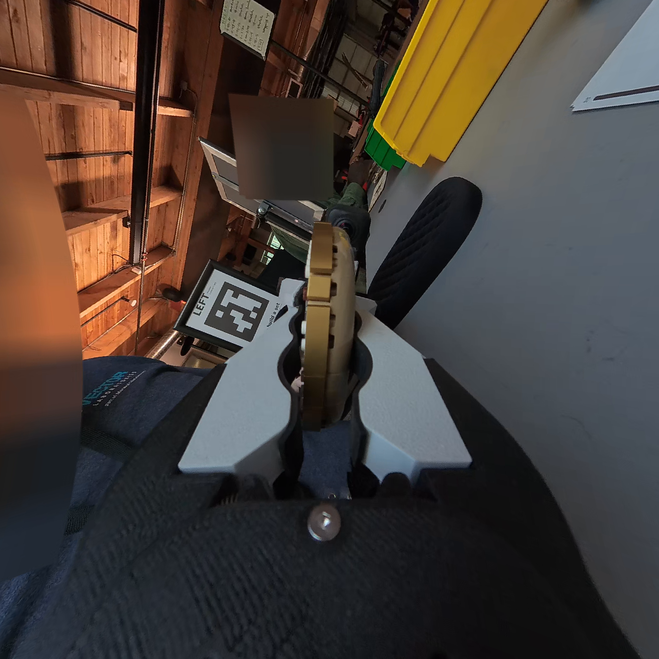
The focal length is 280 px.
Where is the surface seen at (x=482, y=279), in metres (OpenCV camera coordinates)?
(0.109, -0.035, 0.197)

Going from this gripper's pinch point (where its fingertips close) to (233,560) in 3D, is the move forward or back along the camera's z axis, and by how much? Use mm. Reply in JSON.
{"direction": "back", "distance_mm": 108}

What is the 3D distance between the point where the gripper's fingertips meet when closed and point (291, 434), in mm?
91

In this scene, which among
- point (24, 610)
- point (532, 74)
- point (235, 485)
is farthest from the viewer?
point (532, 74)

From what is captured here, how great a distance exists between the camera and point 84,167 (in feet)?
10.444

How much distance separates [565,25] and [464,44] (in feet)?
0.325

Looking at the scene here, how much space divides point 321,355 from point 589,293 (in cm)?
12.3

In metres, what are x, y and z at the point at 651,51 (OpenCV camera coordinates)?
(0.166, -0.143, 0.142)

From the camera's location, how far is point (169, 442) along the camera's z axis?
0.068 meters

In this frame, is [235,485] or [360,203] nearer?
[235,485]

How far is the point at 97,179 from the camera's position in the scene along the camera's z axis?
344.4 centimetres

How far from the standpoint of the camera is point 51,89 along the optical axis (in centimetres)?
228.8

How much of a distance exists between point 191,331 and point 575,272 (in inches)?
34.18

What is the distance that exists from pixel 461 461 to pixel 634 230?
0.131 meters

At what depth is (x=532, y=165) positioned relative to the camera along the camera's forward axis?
0.642 feet

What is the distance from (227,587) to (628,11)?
333 mm

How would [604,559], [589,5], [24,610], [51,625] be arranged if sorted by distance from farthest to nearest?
1. [589,5]
2. [24,610]
3. [604,559]
4. [51,625]

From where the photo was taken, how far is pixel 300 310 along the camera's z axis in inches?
4.88

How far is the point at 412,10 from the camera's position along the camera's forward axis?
4.097 meters

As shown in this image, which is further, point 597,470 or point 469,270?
point 469,270

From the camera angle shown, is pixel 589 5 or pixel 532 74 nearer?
pixel 589 5

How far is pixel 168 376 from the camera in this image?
325 mm

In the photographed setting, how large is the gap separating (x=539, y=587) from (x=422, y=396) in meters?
0.044

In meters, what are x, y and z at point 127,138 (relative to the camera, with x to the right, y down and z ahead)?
(-2.657, -2.513, 3.631)

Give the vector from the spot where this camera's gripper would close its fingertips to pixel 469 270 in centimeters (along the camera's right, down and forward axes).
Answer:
(11.1, -3.3, 6.2)

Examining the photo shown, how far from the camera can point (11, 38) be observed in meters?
2.105

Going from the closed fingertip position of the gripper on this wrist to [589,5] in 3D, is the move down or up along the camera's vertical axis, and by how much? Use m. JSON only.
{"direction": "up", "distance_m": 0.235}
